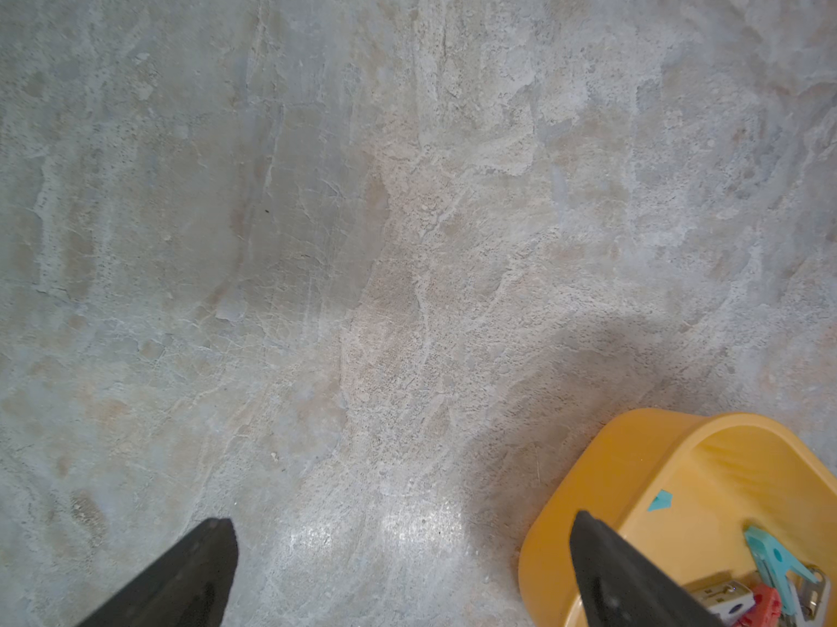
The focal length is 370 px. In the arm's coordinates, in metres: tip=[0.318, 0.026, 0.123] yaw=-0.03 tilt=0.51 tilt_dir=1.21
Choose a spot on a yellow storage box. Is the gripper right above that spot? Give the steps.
Yellow storage box: at (734, 466)
Going straight down, the gripper lands at: (371, 420)
Gap right in the image: about 0.215 m
Gap up in the image: about -0.031 m
Image right, in the arm's axes = (cos(yaw), sin(yaw)) = (cos(-0.03), sin(-0.03)) = (1.000, -0.030)
Image up, in the arm's axes = (-sin(yaw), cos(yaw)) = (0.030, 1.000)
Move = gap right * image right + gap up * image up = 0.215 * (1.000, -0.030) + (-0.031) * (0.030, 1.000) = (0.214, -0.037) m
Goal = tip + move = (0.318, 0.026) + (0.214, -0.037) = (0.532, -0.011) m
Distance to move = sqrt(0.214^2 + (-0.037)^2) = 0.217 m
Lined up (within 0.02 m)? 0.217 >= 0.02, so no
